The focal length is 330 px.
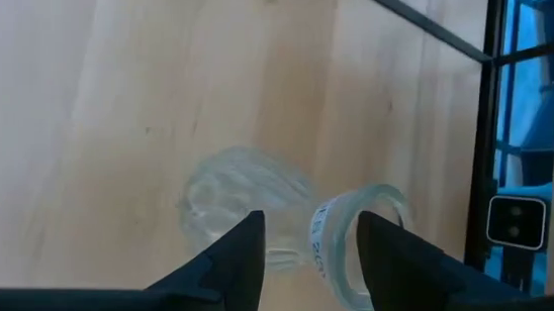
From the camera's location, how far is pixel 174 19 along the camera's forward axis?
17.0 centimetres

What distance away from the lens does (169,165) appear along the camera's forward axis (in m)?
0.167

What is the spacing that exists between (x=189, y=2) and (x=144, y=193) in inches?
4.01

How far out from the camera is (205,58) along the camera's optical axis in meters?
0.177

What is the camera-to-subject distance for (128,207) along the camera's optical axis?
0.517 ft

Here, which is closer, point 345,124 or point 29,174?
point 29,174

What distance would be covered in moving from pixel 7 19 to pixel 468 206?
1.084 ft

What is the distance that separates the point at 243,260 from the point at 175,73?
0.418 ft

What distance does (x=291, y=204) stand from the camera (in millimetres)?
199

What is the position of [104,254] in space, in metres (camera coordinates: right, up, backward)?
(-0.081, -0.047, -0.152)

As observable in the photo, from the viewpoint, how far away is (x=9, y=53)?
138 mm

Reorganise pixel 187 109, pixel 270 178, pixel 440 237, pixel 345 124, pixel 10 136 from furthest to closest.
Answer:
pixel 440 237
pixel 345 124
pixel 270 178
pixel 187 109
pixel 10 136

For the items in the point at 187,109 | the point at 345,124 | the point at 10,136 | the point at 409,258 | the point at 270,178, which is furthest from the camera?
the point at 345,124

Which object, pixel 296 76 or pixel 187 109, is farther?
pixel 296 76

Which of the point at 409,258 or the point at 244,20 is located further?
the point at 244,20

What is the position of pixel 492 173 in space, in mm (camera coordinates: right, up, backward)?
(197, -16, -294)

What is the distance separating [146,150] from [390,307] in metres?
0.131

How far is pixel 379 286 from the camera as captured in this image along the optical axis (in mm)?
84

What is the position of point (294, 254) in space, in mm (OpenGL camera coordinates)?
(11, -61, -199)

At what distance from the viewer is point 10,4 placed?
139 mm

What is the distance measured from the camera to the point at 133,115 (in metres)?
0.160

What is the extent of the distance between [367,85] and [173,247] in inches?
6.46

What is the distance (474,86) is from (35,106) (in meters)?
0.318
